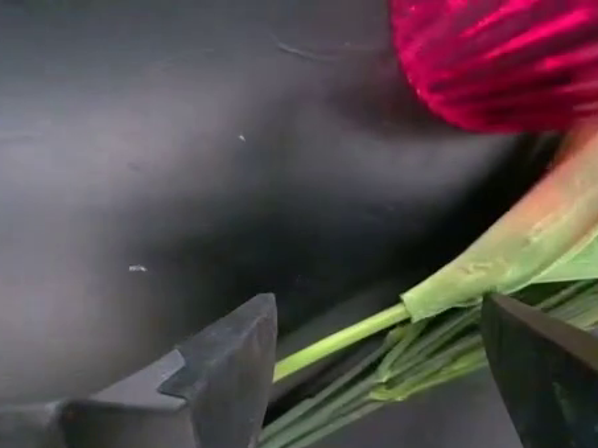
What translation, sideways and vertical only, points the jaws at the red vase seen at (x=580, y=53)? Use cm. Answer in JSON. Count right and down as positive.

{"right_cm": 2.7, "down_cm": -5.9}

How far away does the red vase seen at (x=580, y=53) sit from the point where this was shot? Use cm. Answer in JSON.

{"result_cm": 6.9}

